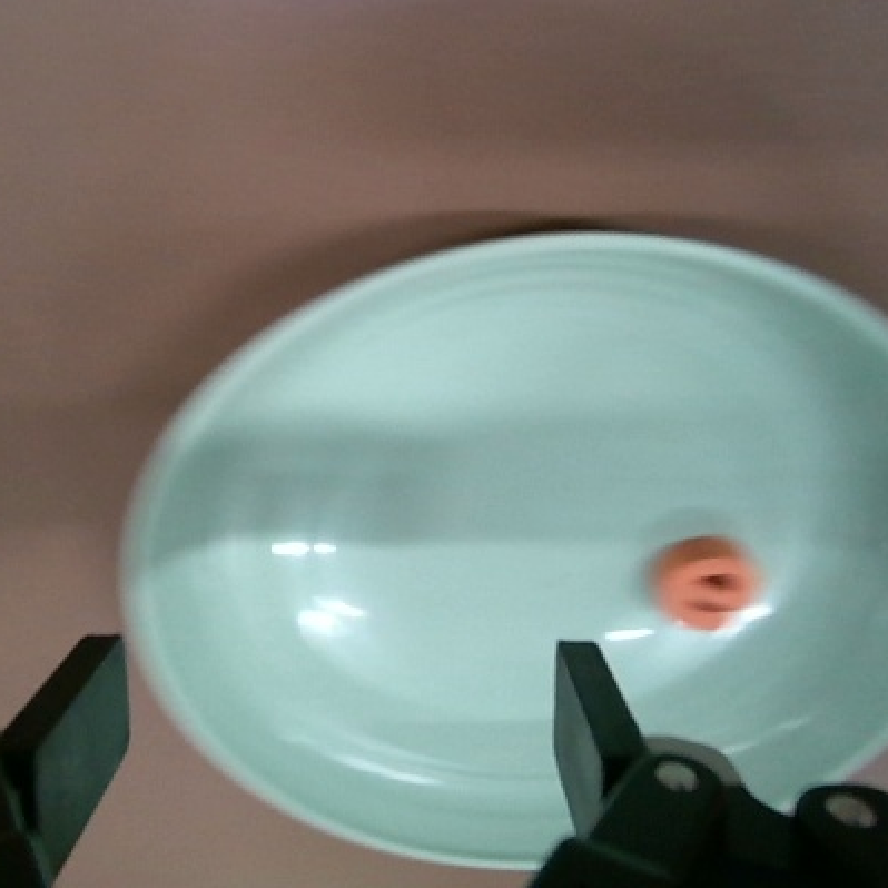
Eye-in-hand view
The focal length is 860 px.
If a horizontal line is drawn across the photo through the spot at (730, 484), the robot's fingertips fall below it.
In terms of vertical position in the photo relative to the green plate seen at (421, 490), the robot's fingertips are further down.
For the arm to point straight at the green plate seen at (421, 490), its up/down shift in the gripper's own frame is 0.9 inches up.
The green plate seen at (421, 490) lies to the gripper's right.
